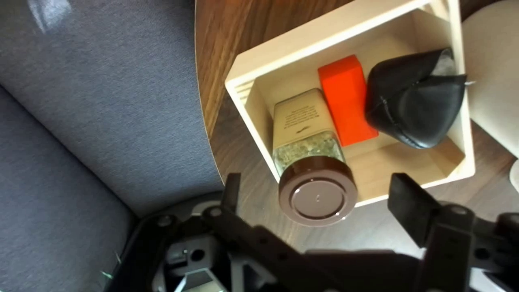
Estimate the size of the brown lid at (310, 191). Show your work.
True size ≈ 4.2 cm
Endpoints: (279, 191), (357, 191)
Apparent size = 357 - 279 = 78 px
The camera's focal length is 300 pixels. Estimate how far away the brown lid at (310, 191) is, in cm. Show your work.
Depth = focal length × true size / apparent size = 300 × 4.2 / 78 = 16.2 cm
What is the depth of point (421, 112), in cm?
17.6
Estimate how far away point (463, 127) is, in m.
0.189
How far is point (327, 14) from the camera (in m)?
0.207
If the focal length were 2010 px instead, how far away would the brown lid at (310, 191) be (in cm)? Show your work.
Depth = focal length × true size / apparent size = 2010 × 4.2 / 78 = 108.2 cm
